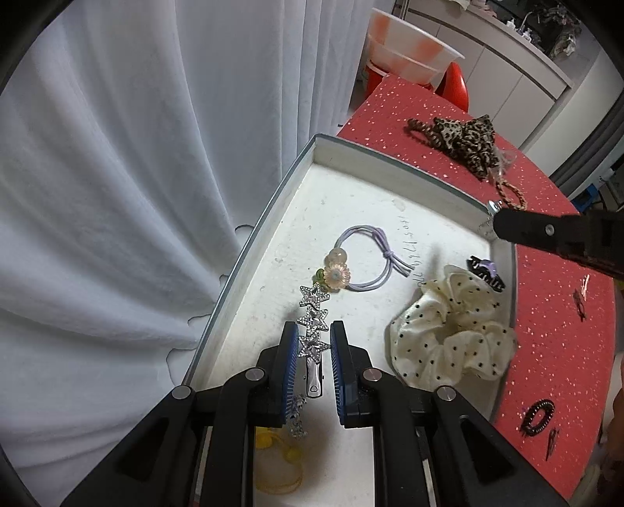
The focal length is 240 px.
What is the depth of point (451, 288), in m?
0.14
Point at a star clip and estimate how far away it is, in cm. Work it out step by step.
Position in the image: (315, 295)
Edges: (303, 296), (329, 297)
Size in the image = √((329 − 303)² + (297 − 296)²) = 26 px
Actual size ≈ 1.8 cm
Distance from the camera = focal length × actual size / size in the image = 240 × 1.8 / 26 = 16.6 cm
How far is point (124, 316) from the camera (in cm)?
29.6
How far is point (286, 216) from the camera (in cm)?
18.5
